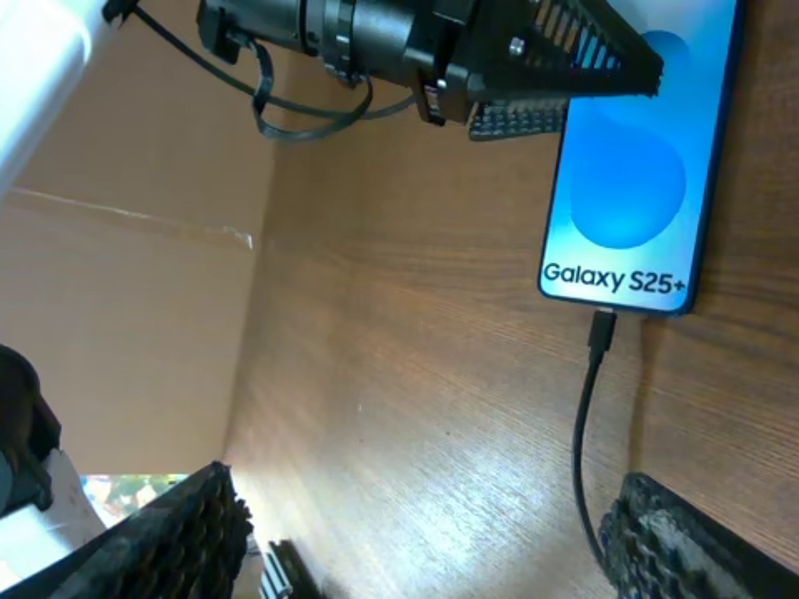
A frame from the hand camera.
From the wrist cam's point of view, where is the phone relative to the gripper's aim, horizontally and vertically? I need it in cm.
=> right 10.1 centimeters, then up 3.1 centimeters
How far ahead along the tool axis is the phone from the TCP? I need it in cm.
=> about 19.8 centimeters
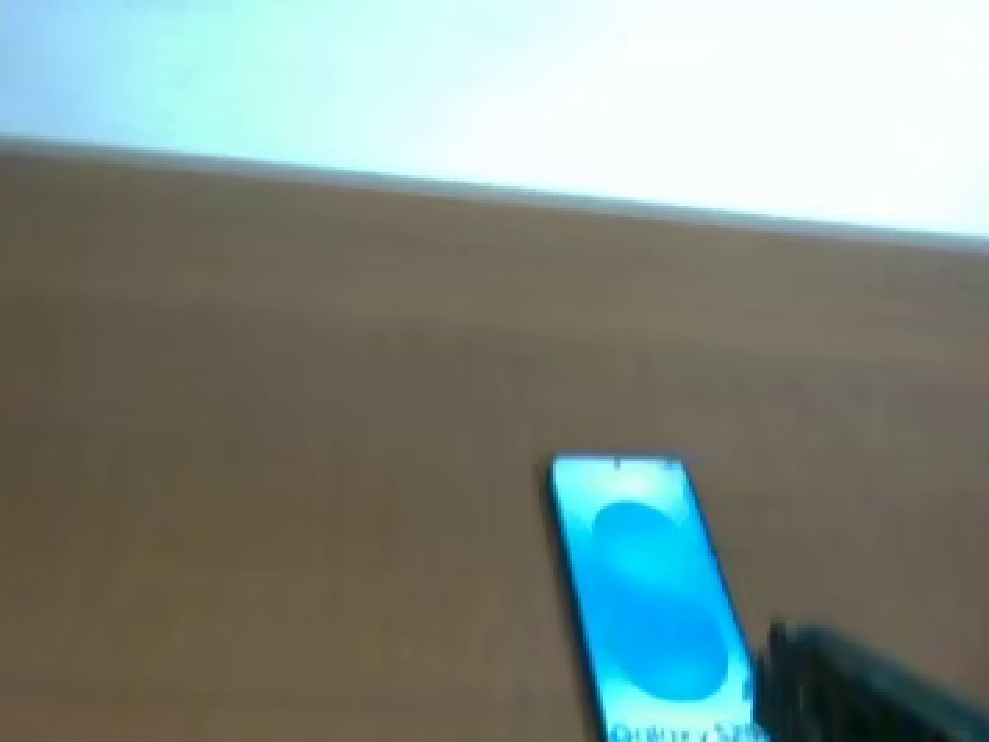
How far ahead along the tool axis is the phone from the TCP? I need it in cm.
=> about 22.6 centimeters
